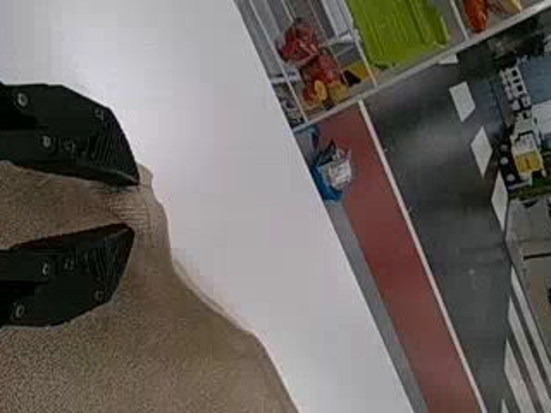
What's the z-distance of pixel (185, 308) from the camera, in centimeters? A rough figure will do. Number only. 27
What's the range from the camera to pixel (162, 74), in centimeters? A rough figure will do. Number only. 31
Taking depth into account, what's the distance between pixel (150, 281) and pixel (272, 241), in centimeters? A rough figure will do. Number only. 14
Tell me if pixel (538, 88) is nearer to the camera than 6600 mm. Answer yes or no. No.
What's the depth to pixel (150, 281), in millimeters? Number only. 255
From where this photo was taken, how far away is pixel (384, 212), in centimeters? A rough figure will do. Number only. 262
